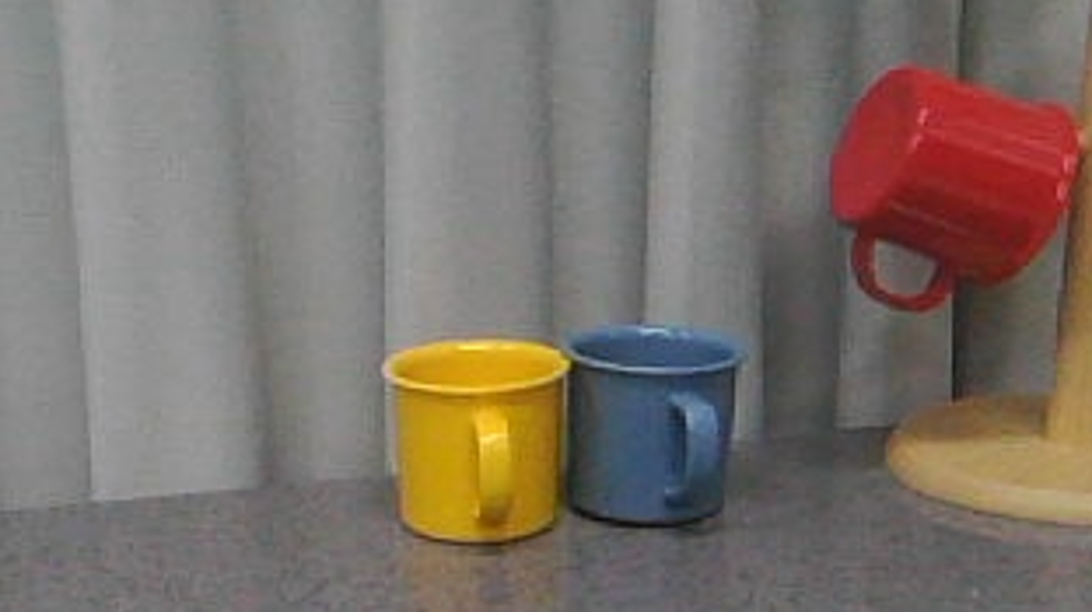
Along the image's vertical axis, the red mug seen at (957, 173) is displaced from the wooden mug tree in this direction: up.
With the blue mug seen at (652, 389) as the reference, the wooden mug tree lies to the right in the picture.
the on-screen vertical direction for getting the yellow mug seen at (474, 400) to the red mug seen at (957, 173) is up
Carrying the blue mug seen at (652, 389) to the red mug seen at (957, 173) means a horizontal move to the right in the frame.
